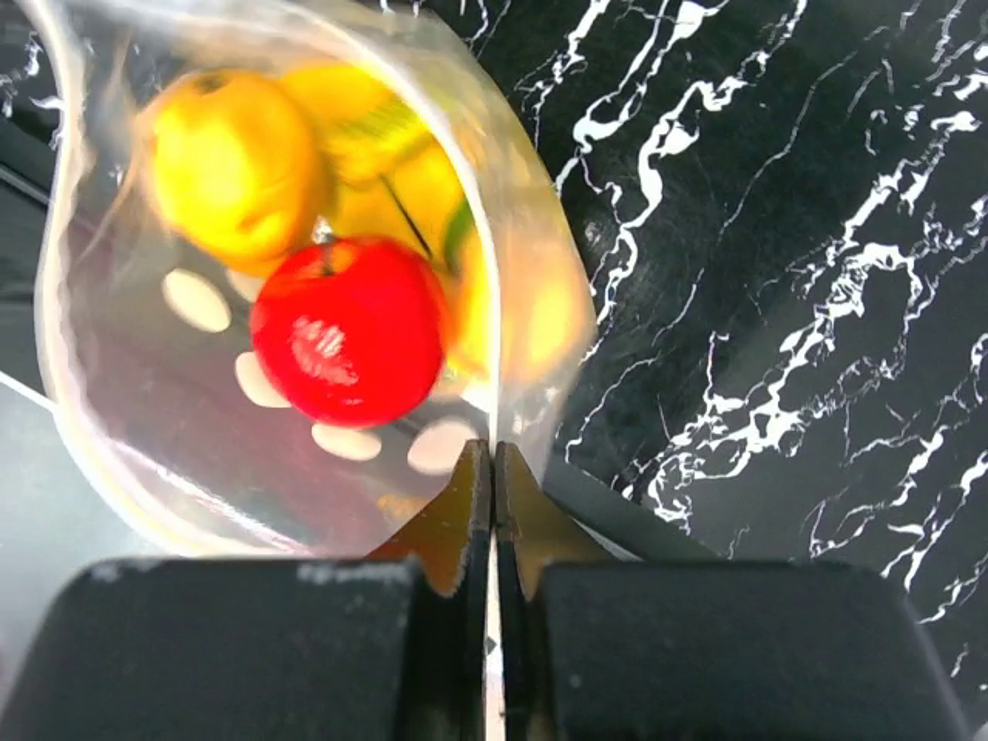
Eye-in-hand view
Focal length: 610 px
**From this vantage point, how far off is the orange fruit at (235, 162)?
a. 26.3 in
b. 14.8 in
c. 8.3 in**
c.

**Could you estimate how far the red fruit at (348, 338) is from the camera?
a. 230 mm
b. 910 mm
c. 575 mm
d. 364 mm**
a.

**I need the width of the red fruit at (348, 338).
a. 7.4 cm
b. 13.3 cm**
a.

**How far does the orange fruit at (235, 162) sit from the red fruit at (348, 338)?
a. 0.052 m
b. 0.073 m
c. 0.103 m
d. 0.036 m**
b.

